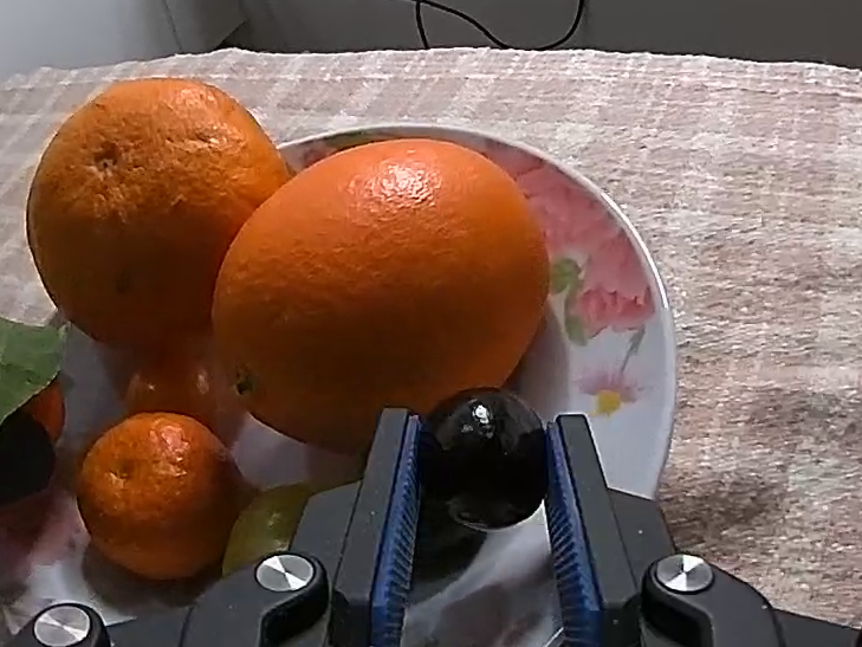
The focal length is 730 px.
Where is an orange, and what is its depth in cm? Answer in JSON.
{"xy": [393, 275], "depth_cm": 13.1}
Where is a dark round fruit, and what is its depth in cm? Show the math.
Pixel: (484, 445)
Edge pixels: (483, 389), (483, 530)
Apparent size = 530 − 389 = 141 px
Real size ≈ 2.3 cm
Depth = focal length × real size ÷ apparent size = 730 × 2.3 ÷ 141 = 11.9 cm
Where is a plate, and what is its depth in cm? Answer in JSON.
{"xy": [602, 354], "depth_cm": 15.1}
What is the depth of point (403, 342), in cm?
13.2
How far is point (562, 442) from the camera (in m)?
0.109
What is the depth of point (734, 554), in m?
0.136
